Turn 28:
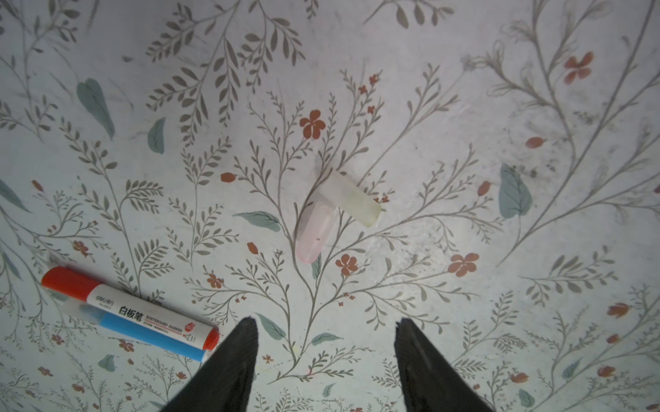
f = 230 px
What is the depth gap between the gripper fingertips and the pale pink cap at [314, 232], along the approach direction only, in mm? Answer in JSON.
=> {"estimate_mm": 61}
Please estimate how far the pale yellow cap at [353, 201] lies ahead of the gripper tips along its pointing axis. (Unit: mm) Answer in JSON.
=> {"estimate_mm": 60}
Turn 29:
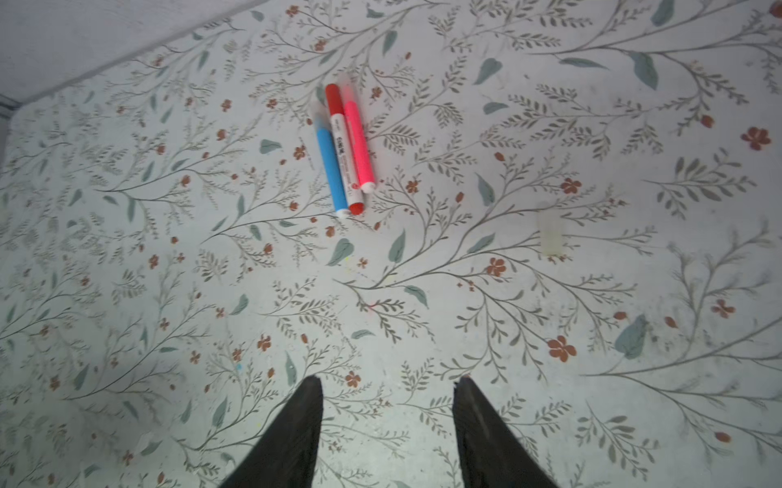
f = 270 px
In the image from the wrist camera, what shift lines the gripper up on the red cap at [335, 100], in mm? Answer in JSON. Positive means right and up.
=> {"right_mm": -55, "up_mm": 79}
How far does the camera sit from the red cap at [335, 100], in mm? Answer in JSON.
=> {"estimate_mm": 300}
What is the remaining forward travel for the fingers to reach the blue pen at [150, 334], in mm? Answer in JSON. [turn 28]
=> {"estimate_mm": 66}
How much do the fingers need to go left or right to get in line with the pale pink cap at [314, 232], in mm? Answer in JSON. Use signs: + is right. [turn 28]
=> {"right_mm": -7}
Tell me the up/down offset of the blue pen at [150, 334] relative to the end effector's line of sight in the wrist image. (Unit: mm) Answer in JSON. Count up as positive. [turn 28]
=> {"up_mm": -94}
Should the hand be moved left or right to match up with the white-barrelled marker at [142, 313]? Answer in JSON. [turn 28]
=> {"estimate": "left"}
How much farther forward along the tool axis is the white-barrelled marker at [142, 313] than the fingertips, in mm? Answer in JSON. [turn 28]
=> {"estimate_mm": 68}
